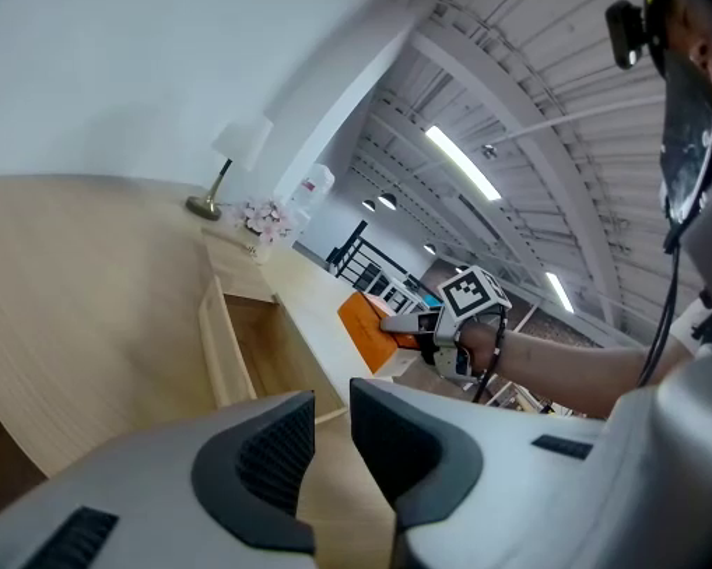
> Estimate how far from the lens pixel (x=449, y=116) is. Report lengths in m.
2.17 m
> Which is nearest the camera out of pixel (x=265, y=341) and pixel (x=437, y=202)?
Pixel (x=265, y=341)
> Estimate depth: pixel (x=279, y=339). Report lengths in m.
0.31 m
> Relative to the camera, is pixel (x=305, y=280) nearer than pixel (x=353, y=206)?
Yes
> Tell me the distance from the viewpoint to pixel (x=439, y=120). Report lengths in m.
2.34 m
> how far between pixel (x=437, y=202) and pixel (x=279, y=339)
Report lengths in m.
4.75 m
